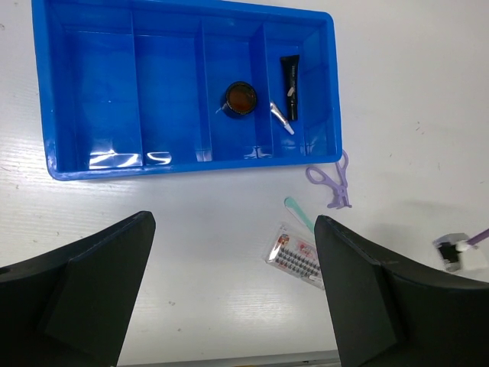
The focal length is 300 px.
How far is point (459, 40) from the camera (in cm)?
58.2
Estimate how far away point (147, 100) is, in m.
0.40
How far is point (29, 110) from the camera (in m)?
0.36
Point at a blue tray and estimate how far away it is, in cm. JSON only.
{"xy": [169, 126], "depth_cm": 41.1}
